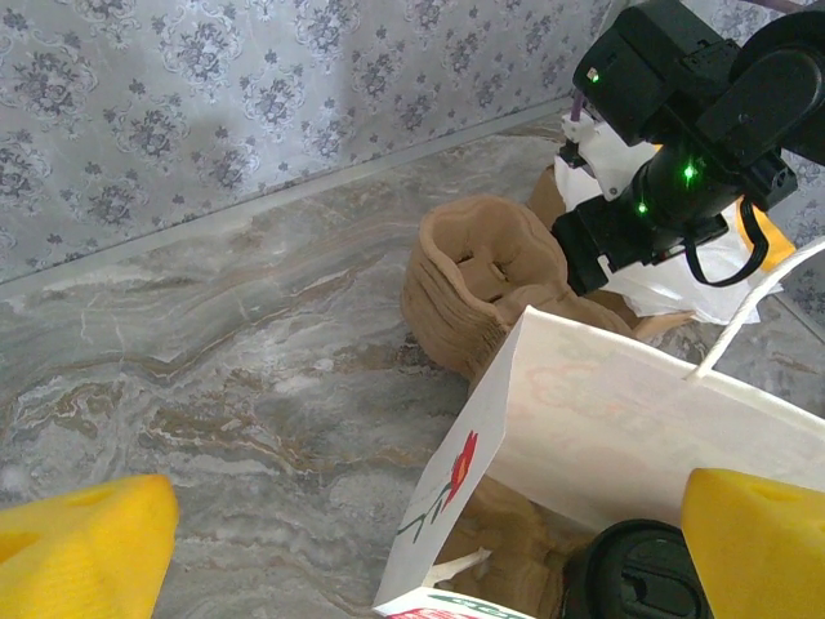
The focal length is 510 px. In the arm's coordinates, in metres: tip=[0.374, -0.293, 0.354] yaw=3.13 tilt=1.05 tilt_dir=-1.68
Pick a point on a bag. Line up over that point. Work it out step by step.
Bag: pixel (585, 419)
Where the gripper would land: (355, 612)
Offset right in the image ≈ 0.104 m
Offset up in the image ≈ 0.075 m
Image right, in the arm's axes = (cos(yaw), sin(yaw)) = (cos(3.13), sin(3.13)) = (-1.000, 0.012)
Image up, in the arm's axes = (-sin(yaw), cos(yaw)) = (-0.012, -1.000)
Move = offset right · image right + offset up · image up = 0.104 · (-1.000, 0.012) + 0.075 · (-0.012, -1.000) = (-0.105, -0.074) m
Target = tip + move = (0.374, -0.293) + (-0.105, -0.074) = (0.269, -0.367) m
Distance to move = √((-0.105)² + (-0.074)²) = 0.128 m
Lined up before the move (within 0.02 m)? 0.128 ≥ 0.02, so no
